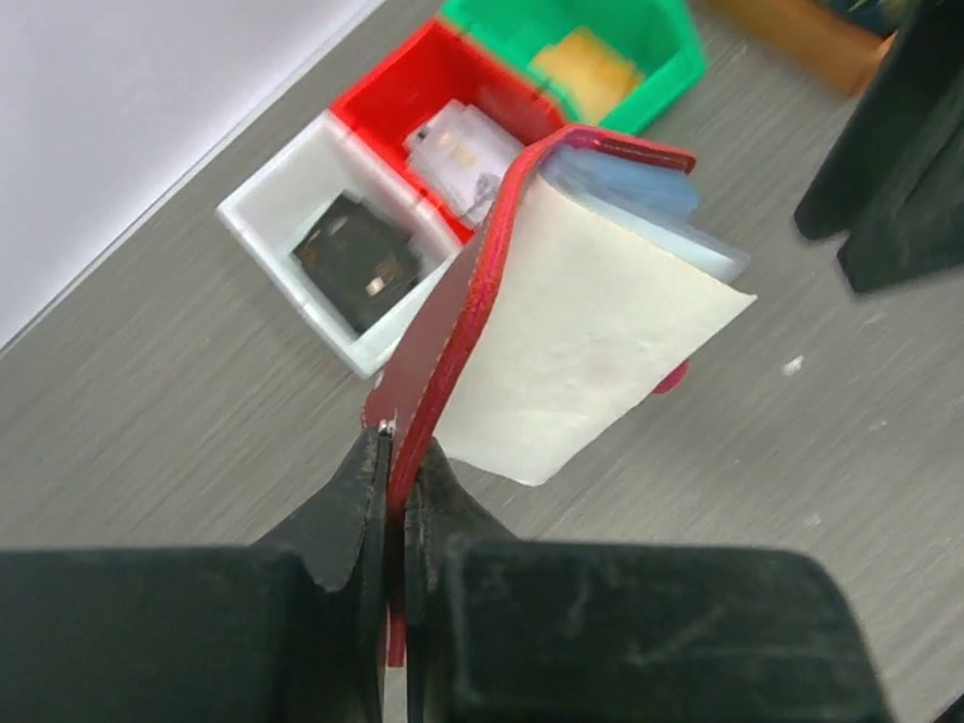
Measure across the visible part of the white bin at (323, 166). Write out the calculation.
True size ≈ 12.3 cm
Edge pixels: (287, 297), (406, 183)
Size in pixels = √((406 - 287)² + (297 - 183)²) = 165 px
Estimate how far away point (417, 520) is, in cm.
9.1
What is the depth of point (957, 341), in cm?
42.9
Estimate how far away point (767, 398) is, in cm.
44.9
